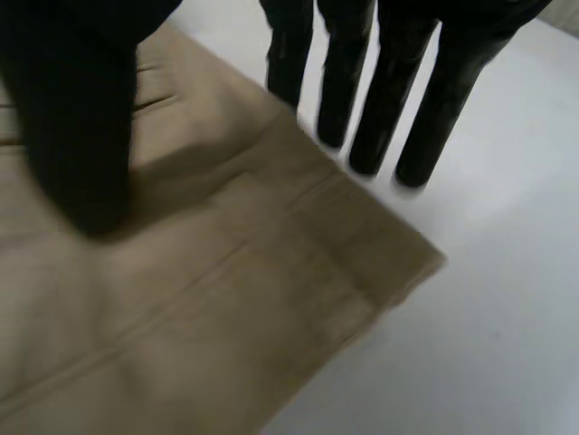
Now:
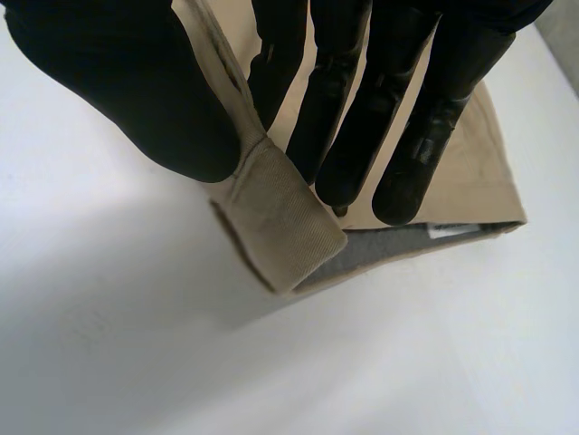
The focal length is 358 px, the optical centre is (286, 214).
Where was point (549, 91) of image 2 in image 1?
out of view
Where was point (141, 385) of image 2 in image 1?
out of view
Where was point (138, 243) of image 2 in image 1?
out of view
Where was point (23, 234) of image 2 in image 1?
out of view
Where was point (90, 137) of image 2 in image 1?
out of view
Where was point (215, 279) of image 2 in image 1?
out of view
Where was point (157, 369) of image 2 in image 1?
out of view
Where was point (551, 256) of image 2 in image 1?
out of view
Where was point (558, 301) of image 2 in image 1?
out of view
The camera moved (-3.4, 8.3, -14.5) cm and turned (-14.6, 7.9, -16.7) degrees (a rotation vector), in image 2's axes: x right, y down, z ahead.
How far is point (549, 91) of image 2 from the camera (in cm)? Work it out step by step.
Same point in image 1: out of view, so can't triangulate
Estimated depth: about 56.3 cm
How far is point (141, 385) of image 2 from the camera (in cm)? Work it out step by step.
Same point in image 1: out of view, so can't triangulate
Estimated depth: about 18.4 cm
